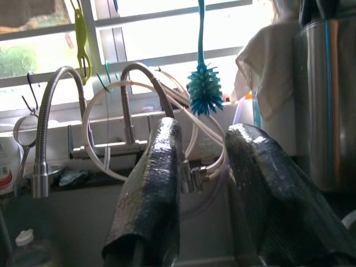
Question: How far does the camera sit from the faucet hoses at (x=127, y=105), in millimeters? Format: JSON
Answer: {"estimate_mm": 487}

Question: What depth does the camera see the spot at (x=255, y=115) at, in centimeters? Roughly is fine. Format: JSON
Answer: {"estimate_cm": 47}

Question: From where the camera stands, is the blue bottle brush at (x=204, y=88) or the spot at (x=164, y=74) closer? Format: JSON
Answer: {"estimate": "blue bottle brush at (x=204, y=88)"}

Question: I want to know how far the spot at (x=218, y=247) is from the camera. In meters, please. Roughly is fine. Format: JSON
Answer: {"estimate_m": 0.52}

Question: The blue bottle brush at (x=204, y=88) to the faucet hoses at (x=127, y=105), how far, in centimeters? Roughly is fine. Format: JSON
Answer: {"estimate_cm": 20}

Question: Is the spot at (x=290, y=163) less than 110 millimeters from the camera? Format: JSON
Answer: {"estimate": true}

